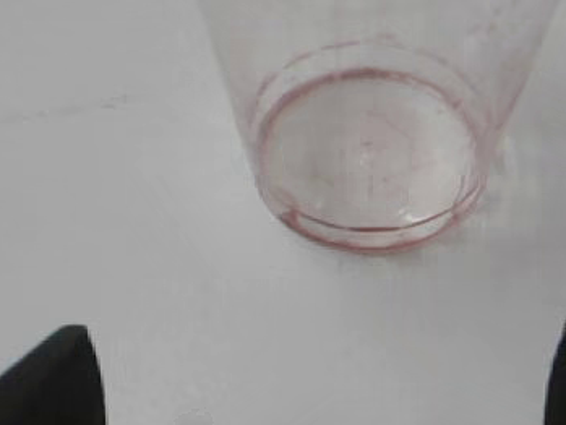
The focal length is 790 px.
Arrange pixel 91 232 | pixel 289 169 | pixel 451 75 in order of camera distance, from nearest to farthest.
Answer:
pixel 451 75 → pixel 289 169 → pixel 91 232

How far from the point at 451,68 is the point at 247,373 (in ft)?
0.23

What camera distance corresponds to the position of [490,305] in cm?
15.7

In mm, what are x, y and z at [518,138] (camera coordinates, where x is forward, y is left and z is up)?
(182, -55, 17)

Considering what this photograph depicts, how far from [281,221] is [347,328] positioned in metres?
0.03

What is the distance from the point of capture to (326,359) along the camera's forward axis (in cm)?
15.2

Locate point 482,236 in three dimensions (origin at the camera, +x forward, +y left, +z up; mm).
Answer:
(167, -42, -5)

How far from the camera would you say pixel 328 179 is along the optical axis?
148mm

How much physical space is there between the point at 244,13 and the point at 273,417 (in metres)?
0.07

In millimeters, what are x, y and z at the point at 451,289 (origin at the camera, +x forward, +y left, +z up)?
(160, -34, -16)

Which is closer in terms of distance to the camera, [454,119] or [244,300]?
[454,119]

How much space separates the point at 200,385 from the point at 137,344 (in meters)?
0.01

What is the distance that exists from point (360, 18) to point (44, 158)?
10.0cm

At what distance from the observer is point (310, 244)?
168 millimetres

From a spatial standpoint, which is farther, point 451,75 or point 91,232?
point 91,232

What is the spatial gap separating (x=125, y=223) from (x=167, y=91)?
0.04 metres

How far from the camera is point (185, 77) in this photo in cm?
19.8

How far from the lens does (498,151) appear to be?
180 mm

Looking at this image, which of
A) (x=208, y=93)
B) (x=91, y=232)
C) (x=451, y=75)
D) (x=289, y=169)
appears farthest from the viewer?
(x=208, y=93)

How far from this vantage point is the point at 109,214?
17.4 cm

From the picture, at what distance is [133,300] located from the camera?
0.16m

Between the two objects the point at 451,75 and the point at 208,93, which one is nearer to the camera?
the point at 451,75

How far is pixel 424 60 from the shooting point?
0.387 feet
